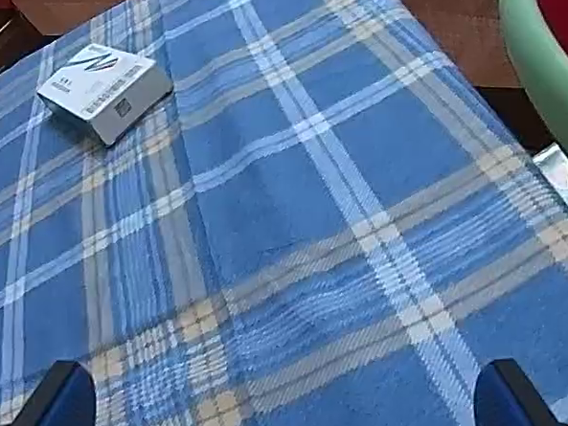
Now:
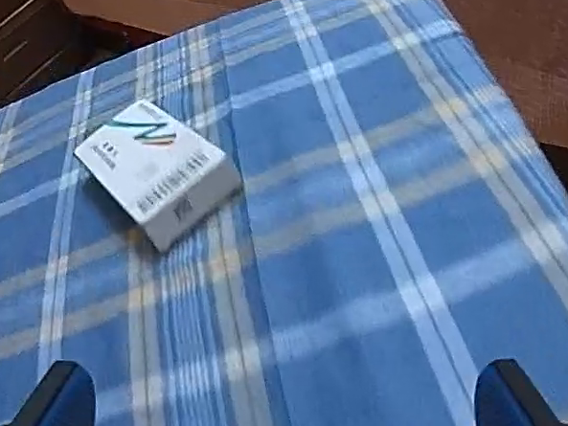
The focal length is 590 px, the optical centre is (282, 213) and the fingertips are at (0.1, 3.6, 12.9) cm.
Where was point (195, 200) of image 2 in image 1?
[133, 99]
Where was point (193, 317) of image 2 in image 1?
[132, 184]
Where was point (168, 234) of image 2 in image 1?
[113, 131]
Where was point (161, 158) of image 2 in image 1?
[105, 76]
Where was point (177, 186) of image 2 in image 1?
[117, 90]
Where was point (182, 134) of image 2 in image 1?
[122, 57]
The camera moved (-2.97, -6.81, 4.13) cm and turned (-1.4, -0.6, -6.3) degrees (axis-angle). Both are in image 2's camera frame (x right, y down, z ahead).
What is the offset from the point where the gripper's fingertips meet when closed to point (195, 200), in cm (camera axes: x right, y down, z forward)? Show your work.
In image 1: (133, 99)
Lens distortion: small
Without the rotation = (133, 99) rotated by (1.4, 0.6, 6.3) degrees = (153, 69)
Disparity in y = 69 - 200 = -131 px
Pixels from centre = 69 - 213 = -144 px
Depth = (focal length * move down - pixels from centre * move ahead) / disparity = (590 * (-6.81) - (-144) * 4.13) / (-131) = (-4017.9 - (-594.72)) / (-131) = -3423.18 / (-131) = 26.1 cm
Right of the camera = (x - centre x) * depth / focal length = (195 - 282) * 26.1 / 590 = -3.8 cm
Down from the camera = (y - centre y) * depth / focal length = (200 - 213) * 26.1 / 590 = -0.6 cm
From the fingertips = (right, down, depth) - fingertips = (-3.8, -0.6, 26.1) - (0.1, 3.6, 12.9) = (-3.9, -4.2, 13.2) cm
If I closed now, would that point be between the fingertips? no
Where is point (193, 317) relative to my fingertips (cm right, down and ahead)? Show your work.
In image 1: (132, 184)
Lens distortion: small
Without the rotation = (132, 184) rotated by (1.4, 0.6, 6.3) degrees = (143, 154)
Disparity in y = 154 - 317 = -163 px
Pixels from centre = 154 - 213 = -59 px
Depth = (focal length * move down - pixels from centre * move ahead) / disparity = (590 * (-6.81) - (-59) * 4.13) / (-163) = (-4017.9 - (-243.67)) / (-163) = -3774.23 / (-163) = 23.2 cm
Right of the camera = (x - centre x) * depth / focal length = (193 - 282) * 23.2 / 590 = -3.5 cm
Down from the camera = (y - centre y) * depth / focal length = (317 - 213) * 23.2 / 590 = 4.1 cm
From the fingertips = (right, down, depth) - fingertips = (-3.5, 4.1, 23.2) - (0.1, 3.6, 12.9) = (-3.6, 0.5, 10.3) cm
If I closed now, would that point be between the fingertips? no
